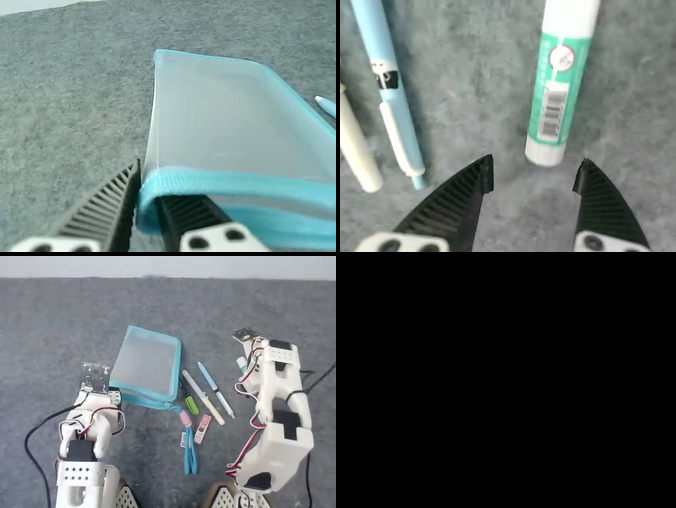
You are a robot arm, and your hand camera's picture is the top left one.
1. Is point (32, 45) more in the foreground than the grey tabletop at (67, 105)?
no
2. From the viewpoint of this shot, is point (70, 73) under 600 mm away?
yes
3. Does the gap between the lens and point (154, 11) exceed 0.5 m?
no
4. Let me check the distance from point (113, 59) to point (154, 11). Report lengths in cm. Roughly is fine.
10 cm
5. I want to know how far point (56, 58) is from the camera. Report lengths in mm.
294 mm
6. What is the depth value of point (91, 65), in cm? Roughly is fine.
28 cm
